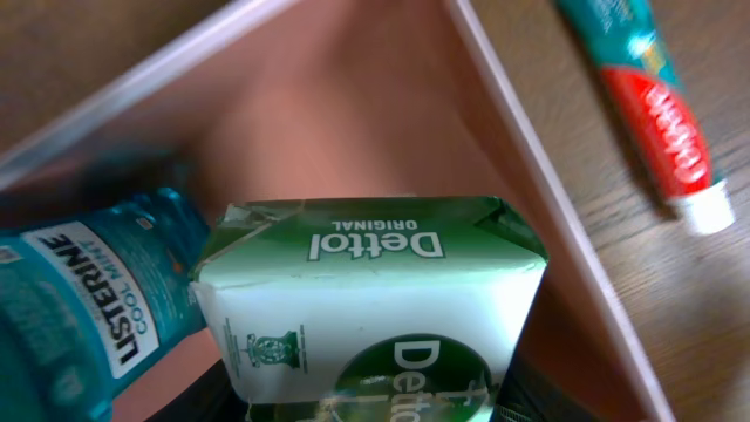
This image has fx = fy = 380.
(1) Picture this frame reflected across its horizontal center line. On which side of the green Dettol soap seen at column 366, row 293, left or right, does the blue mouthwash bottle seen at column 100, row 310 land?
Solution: left
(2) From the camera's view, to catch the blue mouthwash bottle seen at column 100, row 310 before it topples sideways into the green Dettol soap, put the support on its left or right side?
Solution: right
